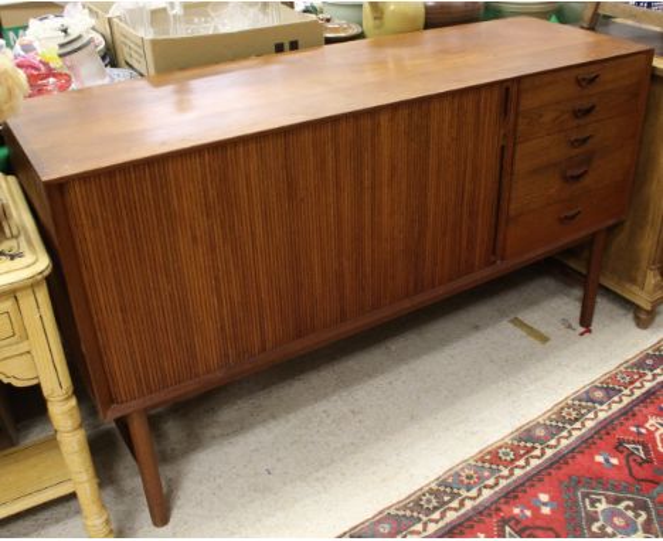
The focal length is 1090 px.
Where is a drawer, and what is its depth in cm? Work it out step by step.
Location: (581, 81)
Edge pixels: (520, 95), (649, 64)
Size in the image = √((649 - 520)² + (95 - 64)²) = 133 px
True size ≈ 34.8 cm
Distance from the camera = focal length · true size / size in the image = 1090 · 34.8 / 133 = 285.2 cm
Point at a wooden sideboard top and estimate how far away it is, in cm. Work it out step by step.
Location: (286, 91)
Edge pixels: (20, 142), (638, 46)
Size in the image = √((638 - 20)² + (142 - 46)²) = 625 px
True size ≈ 152.6 cm
Distance from the camera = focal length · true size / size in the image = 1090 · 152.6 / 625 = 266.1 cm
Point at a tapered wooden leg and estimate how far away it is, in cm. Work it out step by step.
Location: (148, 466)
Edge pixels: (135, 412), (162, 524)
Size in the image = √((162 - 135)² + (524 - 412)²) = 115 px
True size ≈ 27.6 cm
Distance from the camera = focal length · true size / size in the image = 1090 · 27.6 / 115 = 261.6 cm
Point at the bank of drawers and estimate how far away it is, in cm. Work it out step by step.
Location: (573, 152)
Edge pixels: (531, 252), (614, 60)
Size in the image = √((614 - 531)² + (252 - 60)²) = 209 px
True size ≈ 56.8 cm
Distance from the camera = focal length · true size / size in the image = 1090 · 56.8 / 209 = 296.2 cm
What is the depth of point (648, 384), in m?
3.153
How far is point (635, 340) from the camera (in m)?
3.349
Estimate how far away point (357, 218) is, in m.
2.651
